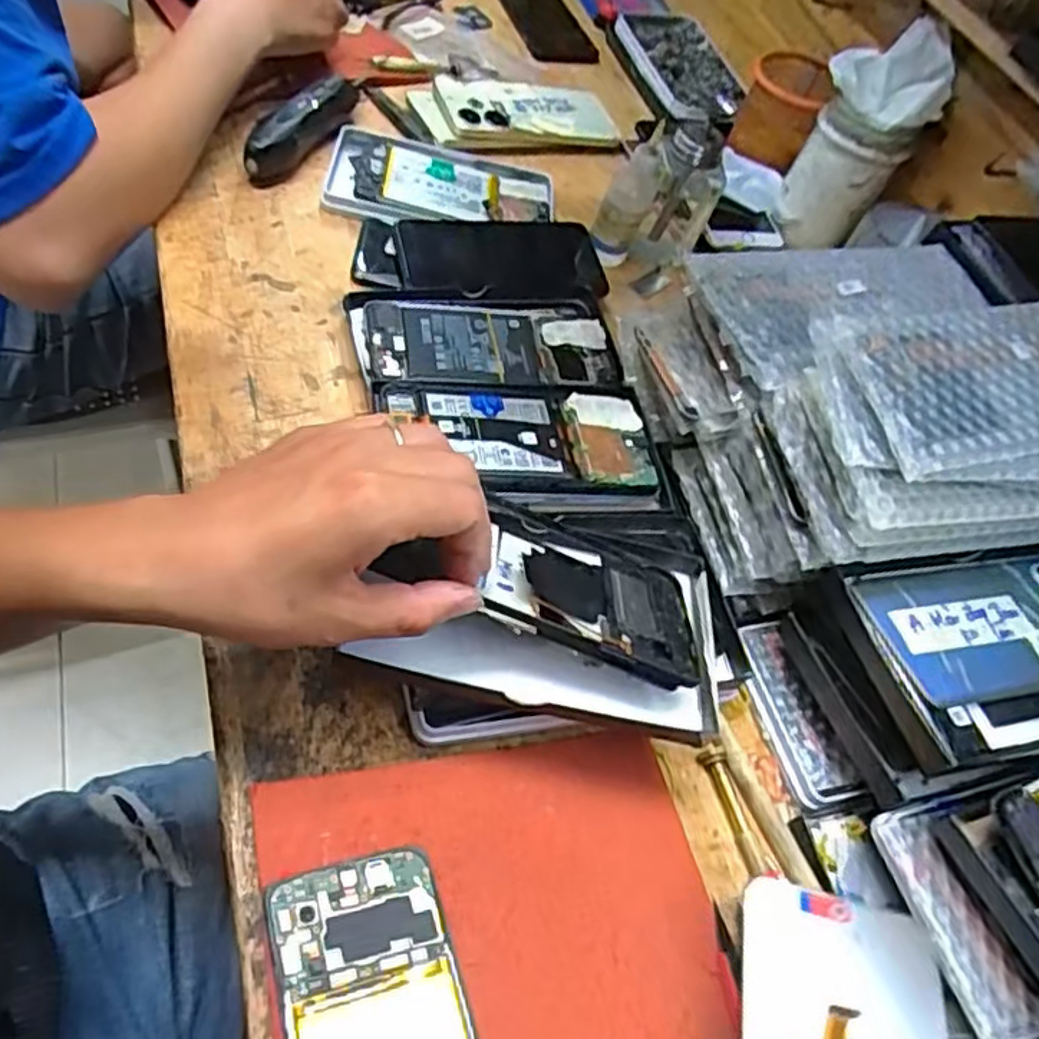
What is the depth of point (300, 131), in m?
0.644
